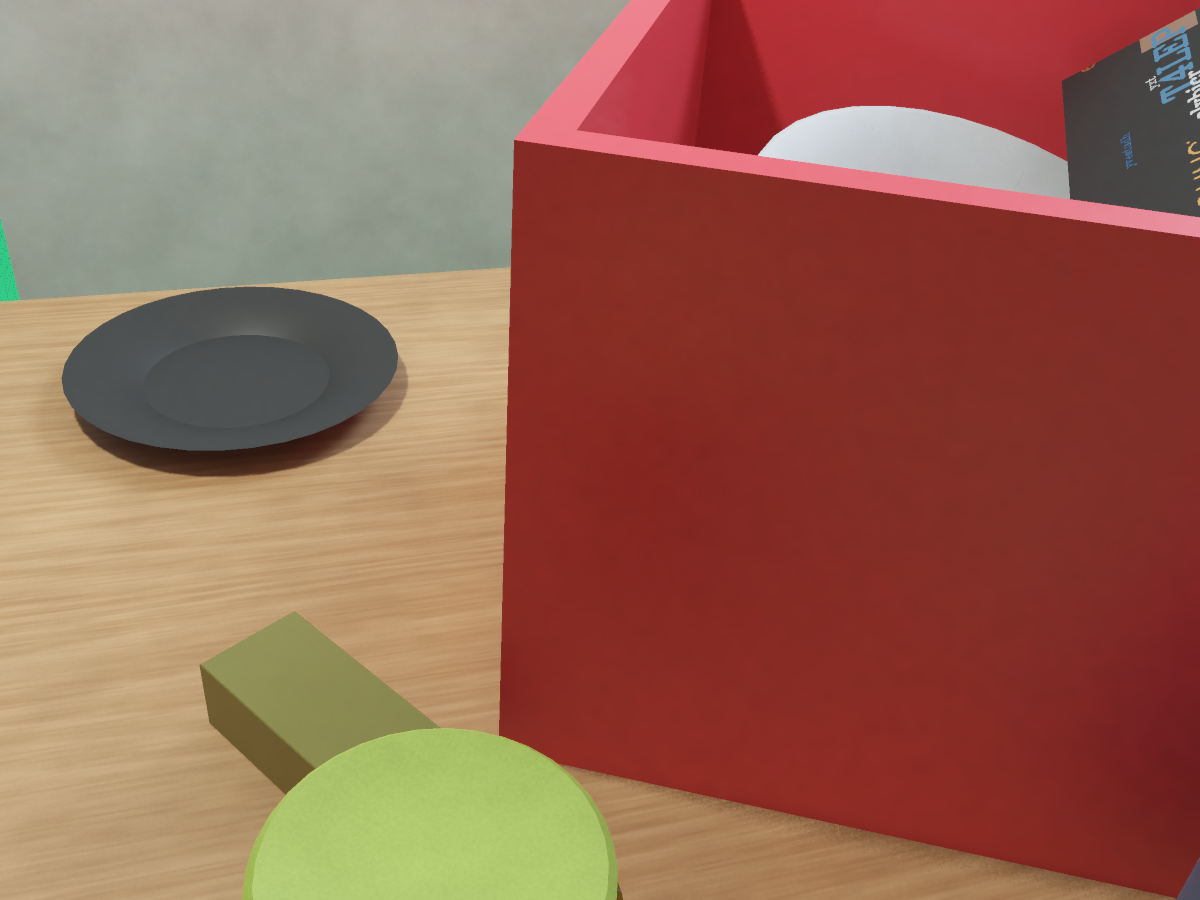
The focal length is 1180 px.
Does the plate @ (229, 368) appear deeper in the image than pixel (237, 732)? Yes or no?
yes
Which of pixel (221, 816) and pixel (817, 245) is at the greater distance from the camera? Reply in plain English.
When pixel (221, 816) and pixel (817, 245) are compared by camera distance, the farther is pixel (221, 816).
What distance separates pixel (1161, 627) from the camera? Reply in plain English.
In camera coordinates, pixel (1161, 627) has a depth of 32.7 cm.
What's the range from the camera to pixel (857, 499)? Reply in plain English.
From the lens, pixel (857, 499) is about 32.6 cm away.
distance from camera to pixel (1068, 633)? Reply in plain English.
The distance between the lens and pixel (1068, 633) is 33.5 cm.
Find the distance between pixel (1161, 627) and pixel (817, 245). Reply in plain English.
Taking depth into account, pixel (1161, 627) and pixel (817, 245) are 14.7 cm apart.
